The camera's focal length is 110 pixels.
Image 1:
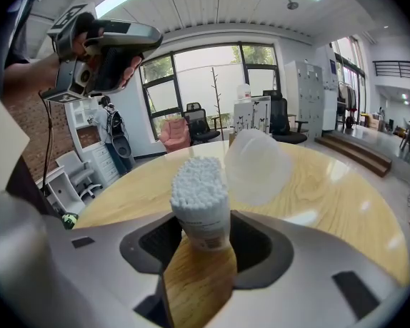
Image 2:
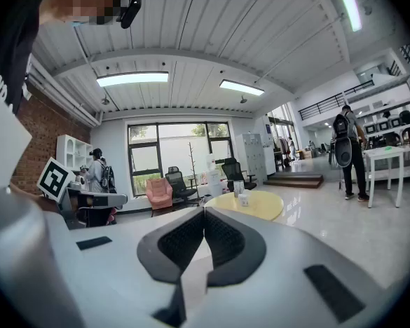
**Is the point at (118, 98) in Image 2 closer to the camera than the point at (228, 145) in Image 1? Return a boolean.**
false

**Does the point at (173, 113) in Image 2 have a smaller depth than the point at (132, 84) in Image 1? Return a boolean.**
false

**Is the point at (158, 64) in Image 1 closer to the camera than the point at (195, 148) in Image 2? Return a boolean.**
true

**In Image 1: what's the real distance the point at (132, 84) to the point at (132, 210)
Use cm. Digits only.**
326

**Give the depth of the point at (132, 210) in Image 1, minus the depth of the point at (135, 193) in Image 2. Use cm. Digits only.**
-267

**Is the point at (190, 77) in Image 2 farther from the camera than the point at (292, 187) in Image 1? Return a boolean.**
true

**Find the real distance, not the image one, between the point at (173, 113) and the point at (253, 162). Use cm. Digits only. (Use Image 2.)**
301

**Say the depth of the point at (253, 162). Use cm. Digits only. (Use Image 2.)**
338

